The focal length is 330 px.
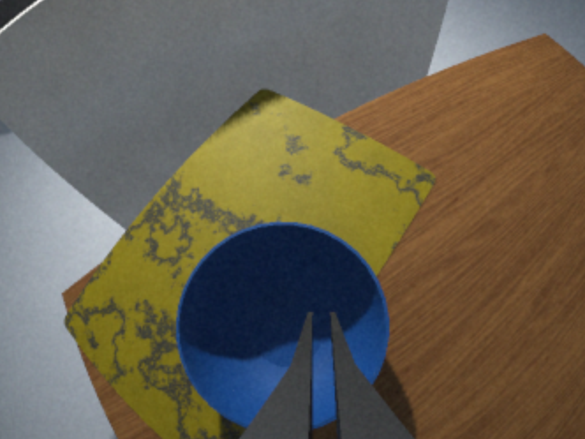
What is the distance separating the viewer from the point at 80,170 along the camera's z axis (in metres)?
0.583

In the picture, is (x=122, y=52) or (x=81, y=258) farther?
(x=81, y=258)

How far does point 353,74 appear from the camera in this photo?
0.841m

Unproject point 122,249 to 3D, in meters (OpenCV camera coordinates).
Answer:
(-0.216, 0.034, 0.374)

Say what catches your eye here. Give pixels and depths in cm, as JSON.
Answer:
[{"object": "bowl", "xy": [266, 314], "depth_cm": 32.0}]

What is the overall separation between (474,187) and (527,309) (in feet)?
0.538

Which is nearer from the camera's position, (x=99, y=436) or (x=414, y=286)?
(x=414, y=286)

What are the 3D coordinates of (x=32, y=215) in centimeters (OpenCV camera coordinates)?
(-130.7, -4.5, 127.6)

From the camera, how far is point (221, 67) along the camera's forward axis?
0.609m

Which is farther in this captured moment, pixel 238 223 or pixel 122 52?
pixel 122 52

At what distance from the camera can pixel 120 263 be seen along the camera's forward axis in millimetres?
366

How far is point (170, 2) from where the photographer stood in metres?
0.436

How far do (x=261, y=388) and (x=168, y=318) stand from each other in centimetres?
13.2

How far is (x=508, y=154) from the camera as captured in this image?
0.381 meters

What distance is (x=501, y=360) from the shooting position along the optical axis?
27.4 centimetres

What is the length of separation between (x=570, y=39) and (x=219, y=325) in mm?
2932

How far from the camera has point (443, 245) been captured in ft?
1.104

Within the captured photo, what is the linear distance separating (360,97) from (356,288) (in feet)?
2.640
